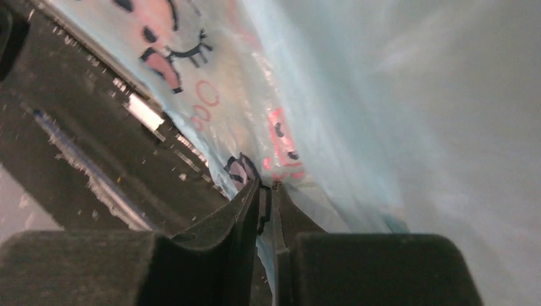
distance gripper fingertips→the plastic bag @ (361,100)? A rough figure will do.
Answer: 3 inches
